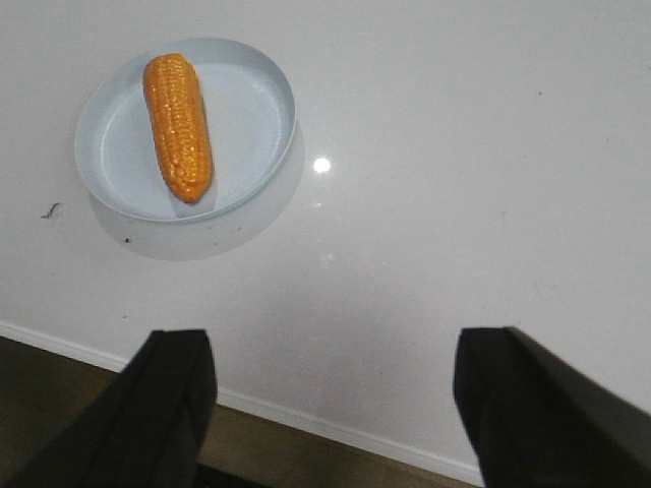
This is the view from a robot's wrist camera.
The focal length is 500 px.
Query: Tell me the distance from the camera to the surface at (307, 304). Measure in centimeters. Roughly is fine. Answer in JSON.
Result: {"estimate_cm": 36}
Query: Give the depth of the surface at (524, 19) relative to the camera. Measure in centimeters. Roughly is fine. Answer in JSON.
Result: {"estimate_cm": 45}
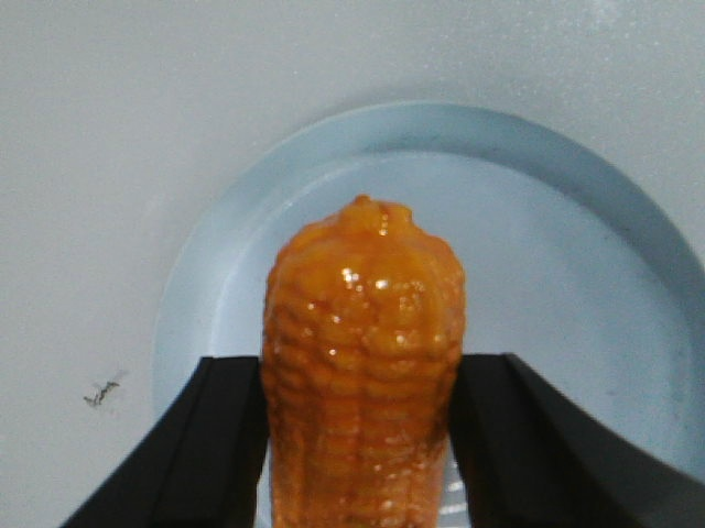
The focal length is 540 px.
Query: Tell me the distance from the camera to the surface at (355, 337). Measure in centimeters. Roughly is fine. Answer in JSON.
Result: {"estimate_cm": 10}
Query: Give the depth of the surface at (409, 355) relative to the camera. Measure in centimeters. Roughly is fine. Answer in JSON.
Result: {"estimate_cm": 10}
